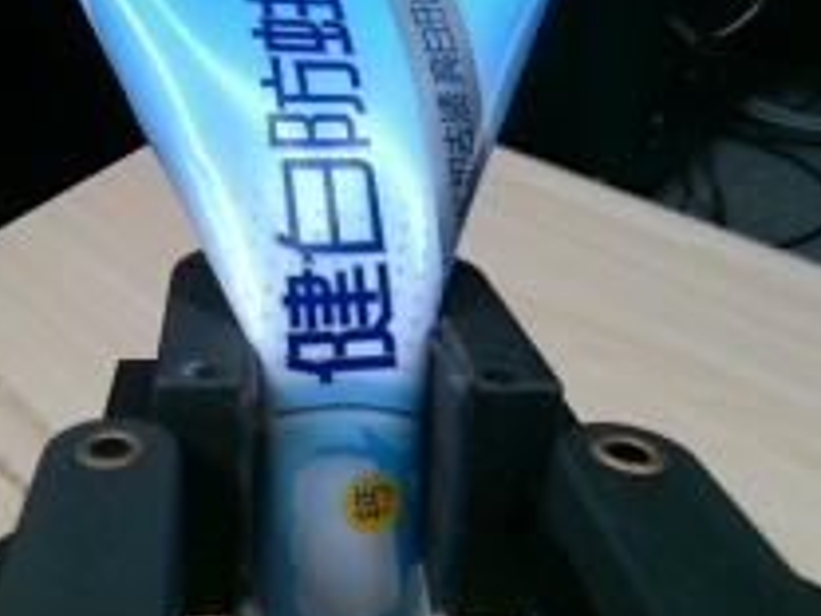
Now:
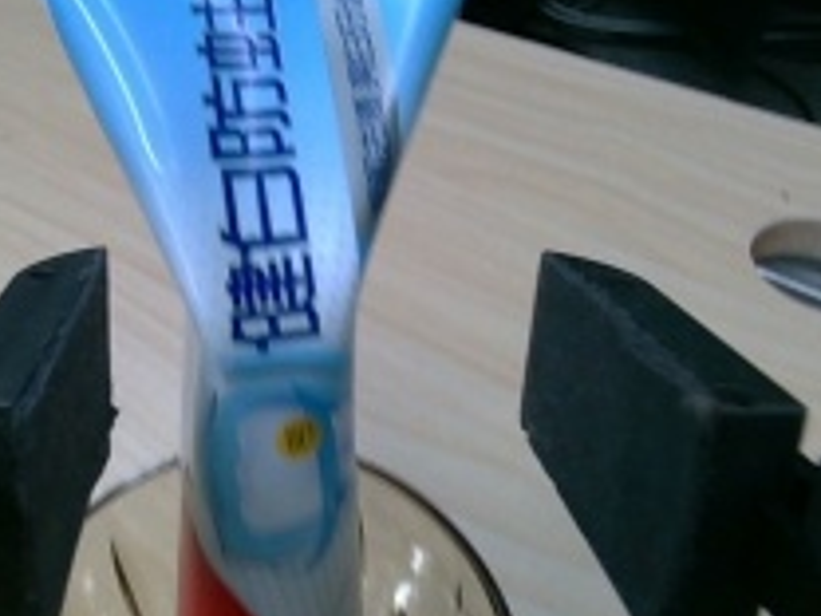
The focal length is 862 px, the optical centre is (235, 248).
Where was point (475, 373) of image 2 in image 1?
out of view
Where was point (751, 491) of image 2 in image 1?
on the gripper
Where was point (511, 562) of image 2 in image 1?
out of view
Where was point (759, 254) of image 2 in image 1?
out of view
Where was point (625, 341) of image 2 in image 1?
on the gripper
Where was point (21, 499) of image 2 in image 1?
on the gripper
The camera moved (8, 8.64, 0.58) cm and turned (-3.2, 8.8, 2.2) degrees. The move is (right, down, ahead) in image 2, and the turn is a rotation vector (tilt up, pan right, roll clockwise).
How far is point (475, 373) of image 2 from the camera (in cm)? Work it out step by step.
Same point in image 1: out of view, so can't triangulate
Depth by eye ≈ 28.5 cm
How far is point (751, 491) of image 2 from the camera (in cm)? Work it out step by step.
Same point in image 1: it moves with the camera, so can't triangulate
Depth by eye ≈ 6.9 cm
